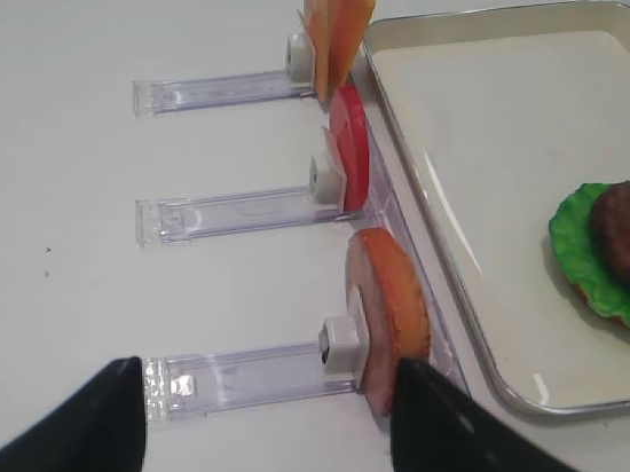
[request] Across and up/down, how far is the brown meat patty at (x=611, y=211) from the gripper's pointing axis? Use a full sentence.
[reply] The gripper should go 20.2 cm to the right and 2.9 cm down.
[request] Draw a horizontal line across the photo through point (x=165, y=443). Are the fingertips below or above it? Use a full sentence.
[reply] The fingertips appear above point (x=165, y=443) in the photo.
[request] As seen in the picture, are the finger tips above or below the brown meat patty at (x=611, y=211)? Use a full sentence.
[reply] The finger tips appear below the brown meat patty at (x=611, y=211) in the picture.
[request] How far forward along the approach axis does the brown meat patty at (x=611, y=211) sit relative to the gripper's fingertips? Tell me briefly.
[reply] About 21.0 cm along the axis.
